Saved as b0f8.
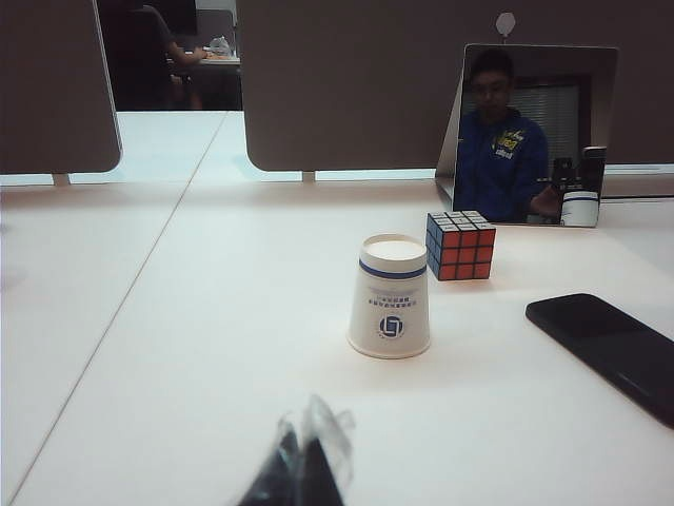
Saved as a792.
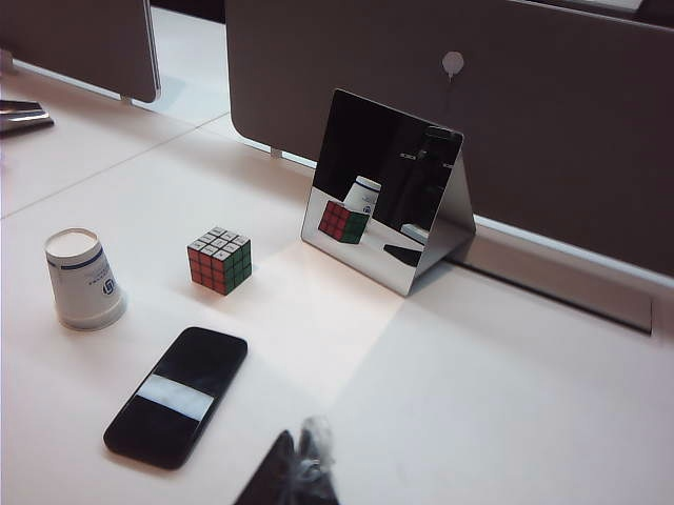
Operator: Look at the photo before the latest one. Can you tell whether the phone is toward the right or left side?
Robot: right
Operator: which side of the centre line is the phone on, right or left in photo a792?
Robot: left
